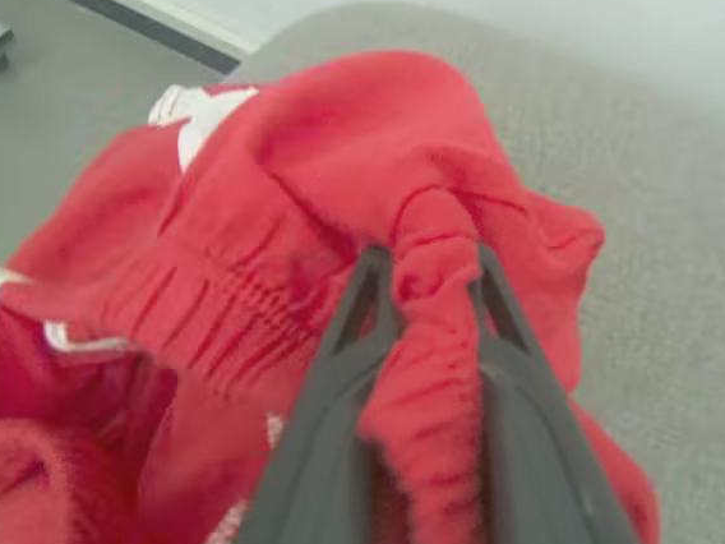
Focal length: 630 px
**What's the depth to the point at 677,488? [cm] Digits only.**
17.2

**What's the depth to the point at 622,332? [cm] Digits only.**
19.3

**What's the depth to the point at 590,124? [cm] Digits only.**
24.0

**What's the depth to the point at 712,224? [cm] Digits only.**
21.9

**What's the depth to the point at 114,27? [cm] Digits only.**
67.7

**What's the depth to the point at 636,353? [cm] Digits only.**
19.1

